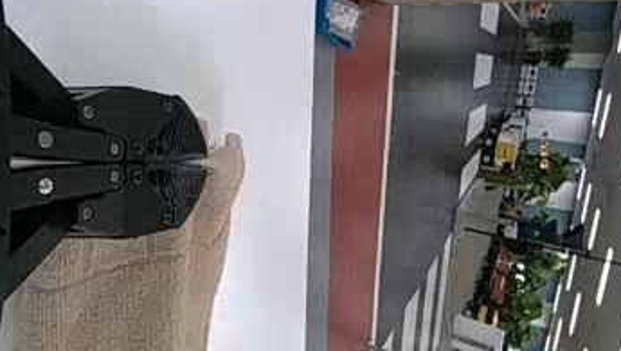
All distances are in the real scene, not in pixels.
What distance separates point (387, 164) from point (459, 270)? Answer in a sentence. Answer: In the real scene, point (387, 164) and point (459, 270) are separated by 205.9in, point to point.
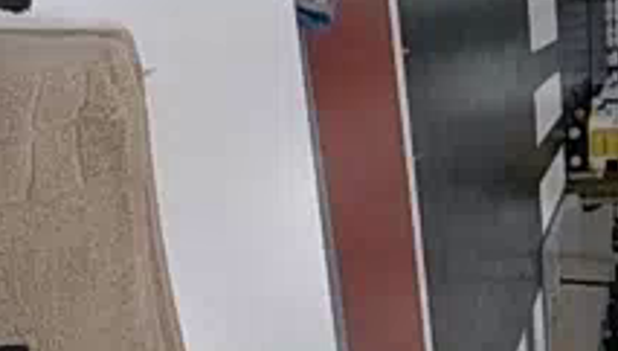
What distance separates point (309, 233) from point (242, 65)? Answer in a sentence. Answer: In the real scene, point (309, 233) and point (242, 65) are separated by 5.7in, point to point.
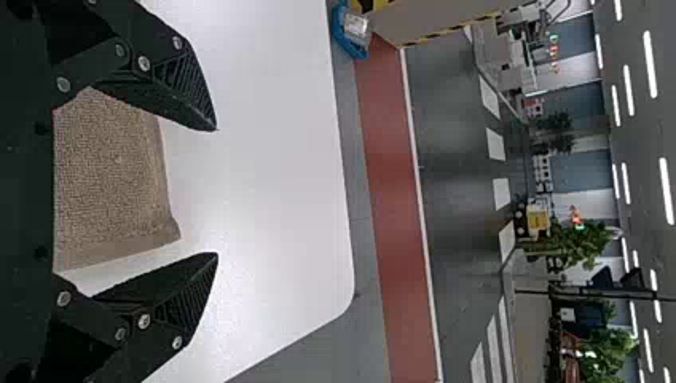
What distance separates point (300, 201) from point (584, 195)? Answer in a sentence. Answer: In the real scene, point (300, 201) and point (584, 195) are separated by 619.0in, point to point.
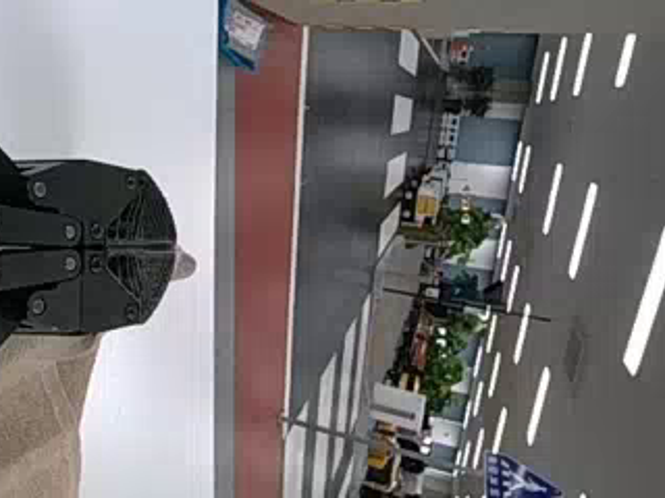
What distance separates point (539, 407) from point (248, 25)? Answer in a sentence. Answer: In the real scene, point (539, 407) and point (248, 25) are separated by 259.0in, point to point.
